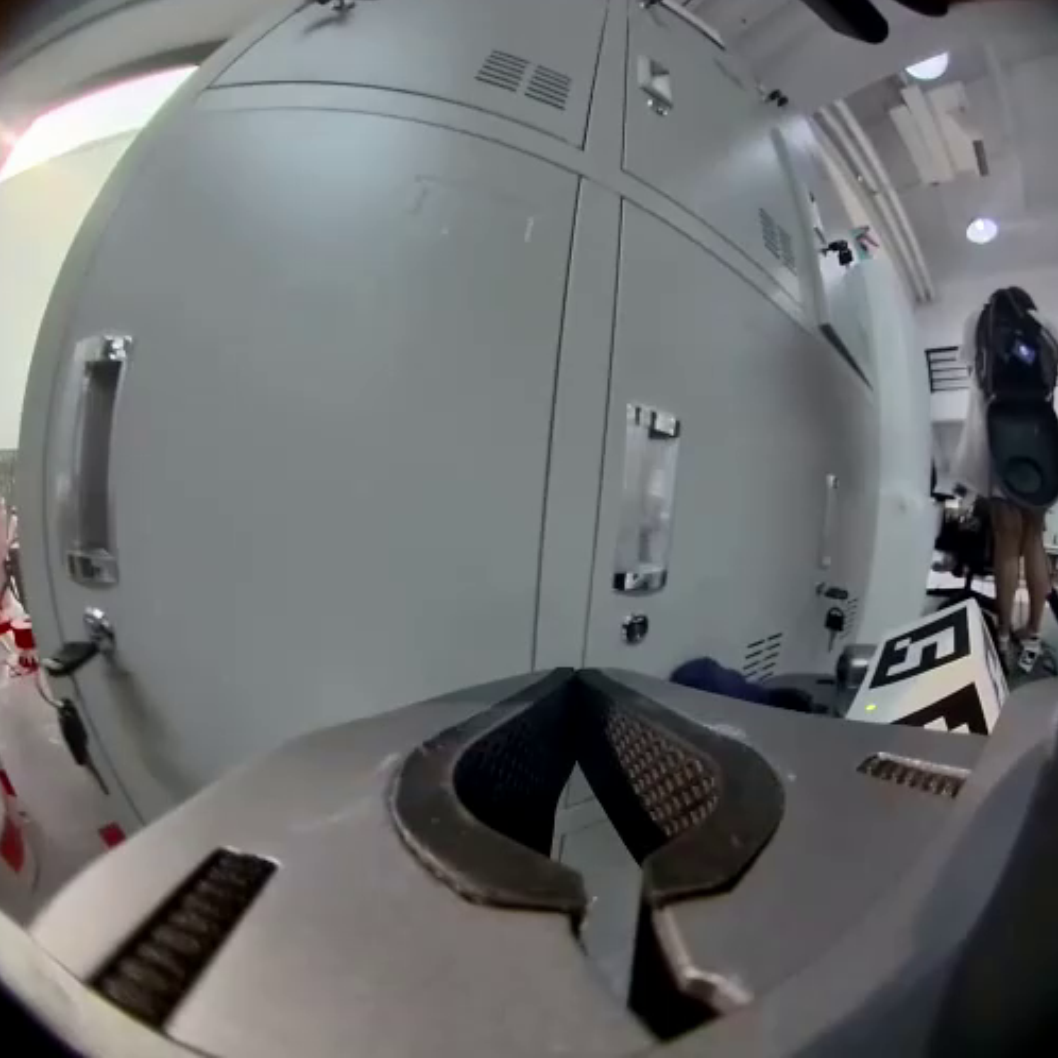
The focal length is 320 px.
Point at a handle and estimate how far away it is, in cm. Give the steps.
Location: (644, 504)
Edges: (639, 592), (655, 408)
Size in pixels = √((655 − 639)² + (592 − 408)²) = 185 px
True size ≈ 11.3 cm
Depth = focal length × true size / size in pixels = 320 × 11.3 / 185 = 19.5 cm
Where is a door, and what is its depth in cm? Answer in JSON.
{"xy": [349, 462], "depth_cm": 11.7}
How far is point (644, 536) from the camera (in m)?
0.189
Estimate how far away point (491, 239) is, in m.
0.130
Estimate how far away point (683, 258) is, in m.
0.187
